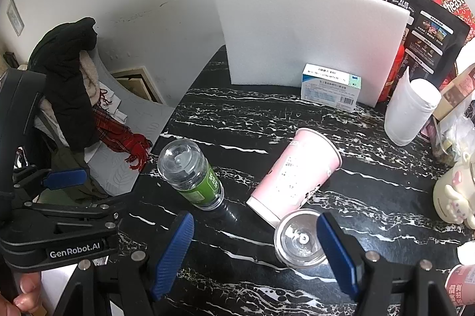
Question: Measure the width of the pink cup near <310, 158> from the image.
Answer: 7 cm

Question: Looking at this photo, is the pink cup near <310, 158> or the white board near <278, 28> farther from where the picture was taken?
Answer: the white board

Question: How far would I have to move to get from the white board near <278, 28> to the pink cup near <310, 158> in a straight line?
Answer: 27 cm

